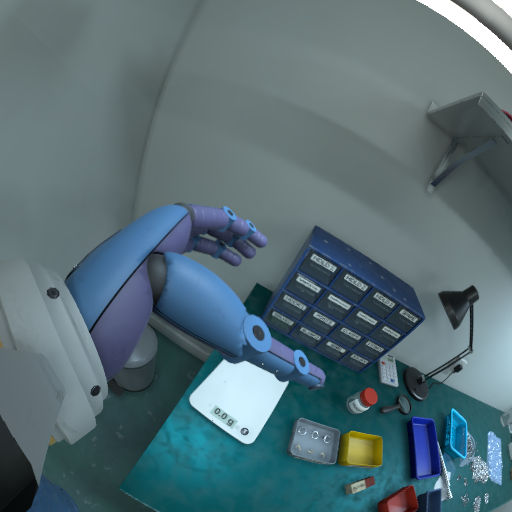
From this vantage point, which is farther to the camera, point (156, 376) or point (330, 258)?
point (156, 376)

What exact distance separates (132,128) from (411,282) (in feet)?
3.70

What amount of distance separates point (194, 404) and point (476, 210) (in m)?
0.95

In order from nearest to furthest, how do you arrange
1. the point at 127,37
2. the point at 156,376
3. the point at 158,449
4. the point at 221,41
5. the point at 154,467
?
1. the point at 154,467
2. the point at 158,449
3. the point at 127,37
4. the point at 221,41
5. the point at 156,376

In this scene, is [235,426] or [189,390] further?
[189,390]

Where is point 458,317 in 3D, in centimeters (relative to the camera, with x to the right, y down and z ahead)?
(58.5, 17.8, 44.9)

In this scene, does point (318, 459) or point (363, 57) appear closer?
point (318, 459)

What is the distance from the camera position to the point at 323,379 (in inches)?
5.24

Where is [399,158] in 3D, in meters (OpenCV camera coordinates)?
(0.408, -0.277, 0.511)

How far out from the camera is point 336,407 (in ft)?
1.67

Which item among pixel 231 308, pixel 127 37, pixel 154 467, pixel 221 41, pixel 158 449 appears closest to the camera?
pixel 231 308

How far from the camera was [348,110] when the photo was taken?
19.85 inches

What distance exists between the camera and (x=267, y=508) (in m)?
0.25

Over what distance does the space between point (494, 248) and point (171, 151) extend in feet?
4.04

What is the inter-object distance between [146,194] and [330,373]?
970mm

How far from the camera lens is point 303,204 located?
673 millimetres

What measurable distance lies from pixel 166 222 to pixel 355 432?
2.117 feet

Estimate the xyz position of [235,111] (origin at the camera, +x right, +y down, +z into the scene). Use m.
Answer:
(-0.064, -0.454, 0.608)

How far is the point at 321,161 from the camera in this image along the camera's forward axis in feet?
1.96

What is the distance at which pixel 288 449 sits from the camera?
14.51 inches

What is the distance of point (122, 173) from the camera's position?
28.80 inches

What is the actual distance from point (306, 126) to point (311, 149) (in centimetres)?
7.1

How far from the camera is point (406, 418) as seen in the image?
522 mm
